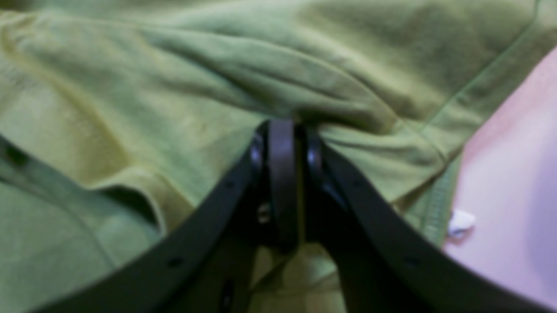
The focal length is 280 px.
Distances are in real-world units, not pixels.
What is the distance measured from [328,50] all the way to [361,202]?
0.057 meters

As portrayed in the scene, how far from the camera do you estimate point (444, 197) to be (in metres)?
0.108

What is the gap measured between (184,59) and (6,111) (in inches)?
2.42

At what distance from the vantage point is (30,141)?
10.1cm

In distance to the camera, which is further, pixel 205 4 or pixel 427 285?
pixel 205 4

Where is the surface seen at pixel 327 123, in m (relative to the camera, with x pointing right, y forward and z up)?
(0.019, 0.110, 0.013)

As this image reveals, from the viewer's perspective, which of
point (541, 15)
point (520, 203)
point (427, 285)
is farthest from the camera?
point (520, 203)

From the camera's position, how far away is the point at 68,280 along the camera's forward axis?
0.356 feet

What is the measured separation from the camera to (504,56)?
3.81 inches

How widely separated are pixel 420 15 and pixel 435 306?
0.094 m

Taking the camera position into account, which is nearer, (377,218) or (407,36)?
(377,218)

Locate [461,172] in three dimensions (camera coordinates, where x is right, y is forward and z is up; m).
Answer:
(0.082, 0.122, -0.007)

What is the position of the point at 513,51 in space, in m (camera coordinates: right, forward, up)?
(0.083, 0.096, 0.037)

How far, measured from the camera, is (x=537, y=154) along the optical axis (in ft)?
0.406

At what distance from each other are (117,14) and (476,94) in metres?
0.138

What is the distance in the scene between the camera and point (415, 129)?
0.107 meters

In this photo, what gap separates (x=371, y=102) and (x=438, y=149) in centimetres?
3.2

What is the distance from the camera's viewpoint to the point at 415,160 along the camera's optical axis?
0.106 m

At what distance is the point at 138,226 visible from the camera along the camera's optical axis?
110 millimetres

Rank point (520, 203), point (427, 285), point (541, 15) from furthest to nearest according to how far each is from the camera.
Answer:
point (520, 203)
point (541, 15)
point (427, 285)

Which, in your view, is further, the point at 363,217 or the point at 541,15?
the point at 541,15

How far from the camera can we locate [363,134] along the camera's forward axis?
10.8 centimetres

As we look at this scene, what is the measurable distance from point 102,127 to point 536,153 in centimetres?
18.5
